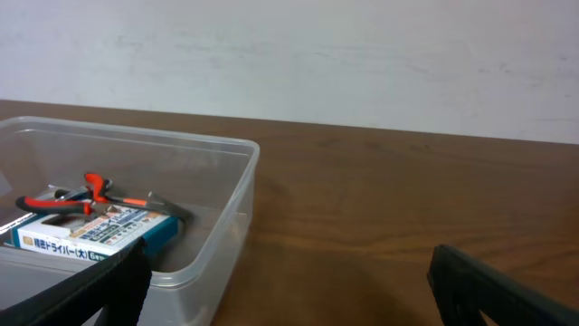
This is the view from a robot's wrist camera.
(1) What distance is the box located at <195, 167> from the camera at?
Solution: Approx. 342mm
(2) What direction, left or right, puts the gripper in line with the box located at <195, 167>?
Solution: Left
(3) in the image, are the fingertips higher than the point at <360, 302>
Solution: Yes
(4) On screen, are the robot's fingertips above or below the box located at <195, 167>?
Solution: Below
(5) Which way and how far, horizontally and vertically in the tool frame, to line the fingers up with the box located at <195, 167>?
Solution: Left: 108mm / down: 77mm
